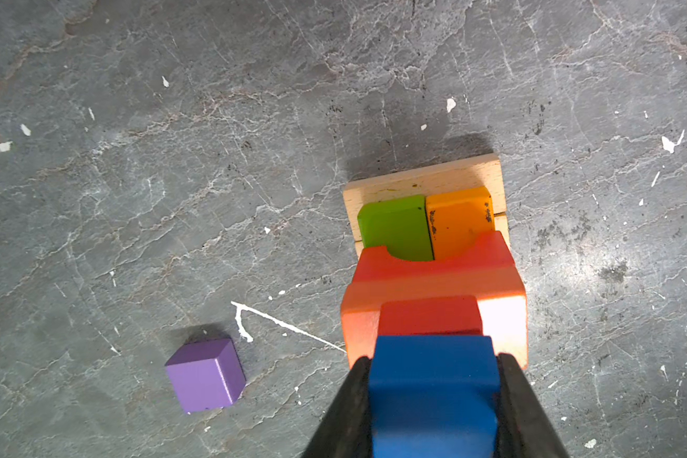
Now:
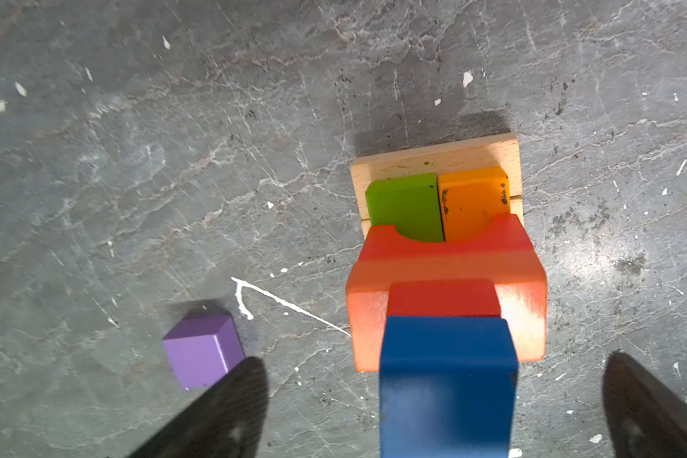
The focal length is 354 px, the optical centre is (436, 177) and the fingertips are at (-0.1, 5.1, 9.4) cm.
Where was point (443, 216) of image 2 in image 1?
[432, 235]
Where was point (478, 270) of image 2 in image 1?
[463, 287]
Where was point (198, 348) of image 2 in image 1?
[200, 372]
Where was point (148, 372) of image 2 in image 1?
[151, 398]
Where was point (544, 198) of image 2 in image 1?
[528, 213]
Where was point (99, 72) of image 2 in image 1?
[101, 111]
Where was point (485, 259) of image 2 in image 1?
[470, 276]
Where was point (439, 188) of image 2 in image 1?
[427, 209]
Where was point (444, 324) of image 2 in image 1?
[431, 341]
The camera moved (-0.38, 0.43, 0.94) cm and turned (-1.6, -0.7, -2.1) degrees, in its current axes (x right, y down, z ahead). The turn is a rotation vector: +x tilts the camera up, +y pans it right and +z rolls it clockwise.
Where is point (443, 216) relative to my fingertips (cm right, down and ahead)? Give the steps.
In image 1: (432, 235)
Lens distortion: small, but non-square pixels can throw off triangulation
Depth ≈ 14.6 cm
Right of the camera = (x − centre x) × depth ÷ focal length = (443 − 436) × 14.6 ÷ 354 = 0.3 cm
Down from the camera = (y − centre y) × depth ÷ focal length = (216 − 177) × 14.6 ÷ 354 = 1.6 cm
Offset = (right, down, depth) − fingertips = (0.3, 1.6, 14.6) − (-0.1, 5.1, 9.4) = (0.4, -3.5, 5.2) cm
Would the fingertips close on that exact spot? no
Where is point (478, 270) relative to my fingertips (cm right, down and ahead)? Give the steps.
In image 1: (463, 287)
Lens distortion: small
Corrected for the turn = (463, 287) rotated by (1.6, 0.7, 2.1) degrees = (463, 277)
Parallax in x = 463 − 478 = -15 px
Pixels from centre = 463 − 436 = 27 px
Depth = (focal length × move right − pixels from centre × move ahead) ÷ parallax = (354 × (-0.38) − 27 × 0.94) ÷ (-15) = (-134.52 − 25.38) ÷ (-15) = -159.9 ÷ (-15) = 10.7 cm
Right of the camera ≈ 1.3 cm
Down from the camera ≈ 2.6 cm
Offset = (right, down, depth) − fingertips = (1.3, 2.6, 10.7) − (-0.1, 5.1, 9.4) = (1.4, -2.5, 1.3) cm
Would the fingertips close on that exact spot? no
